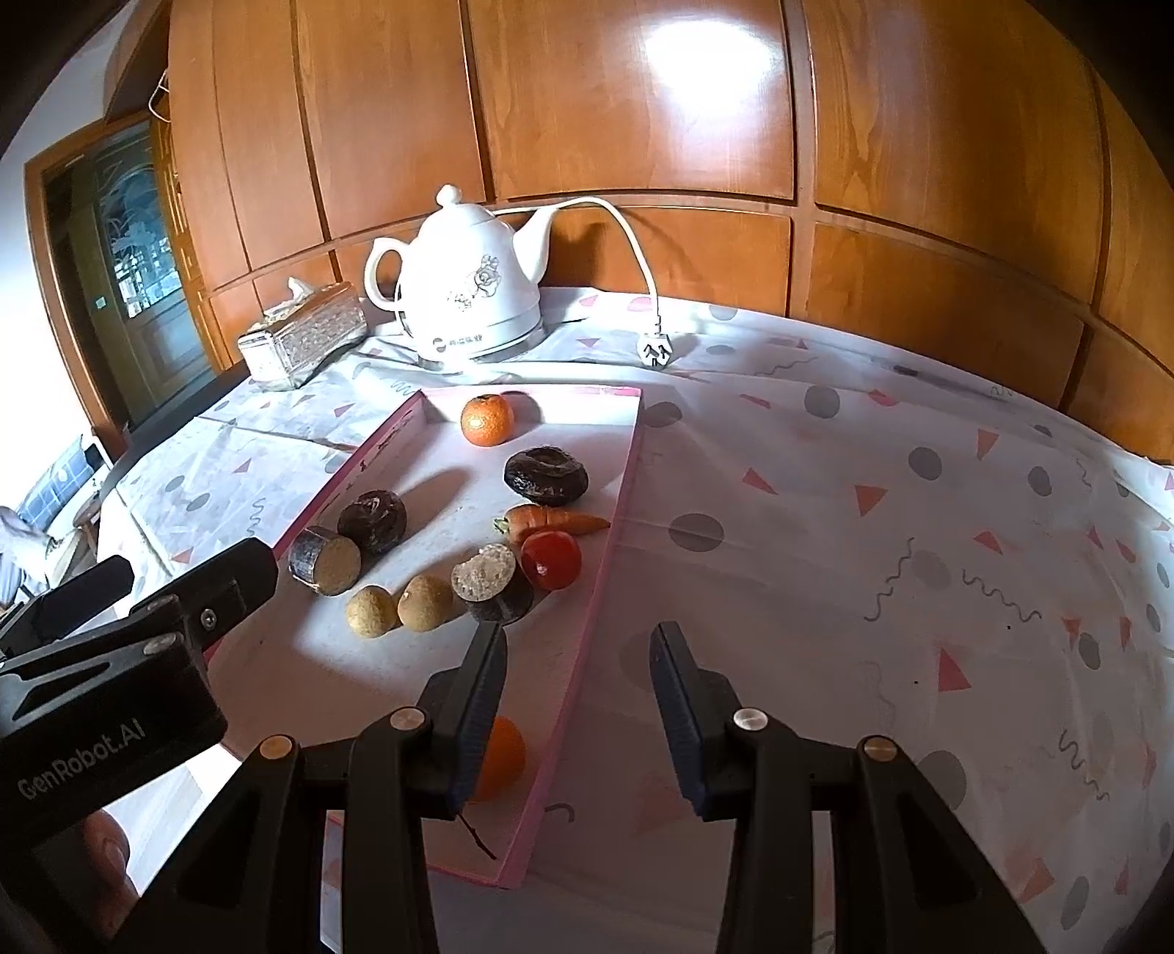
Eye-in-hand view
Measured side to side, is the dark round fruit seen at x=544, y=475 larger than 1.9 cm? Yes or no?
Yes

gripper aperture needed for the red tomato seen at x=552, y=558? No need to be exact. Answer in a sentence.
Measured across, the red tomato seen at x=552, y=558 comes to 3 cm.

Is the dark round fruit seen at x=544, y=475 or the red tomato seen at x=552, y=558 the nearer one? Answer in a sentence.
Of the dark round fruit seen at x=544, y=475 and the red tomato seen at x=552, y=558, nearest the camera position is the red tomato.

Give me the range from the camera to the patterned cloth seen at x=866, y=531. No need to be exact. Answer in a sentence.
The camera sees the patterned cloth seen at x=866, y=531 at a depth of 23 cm.

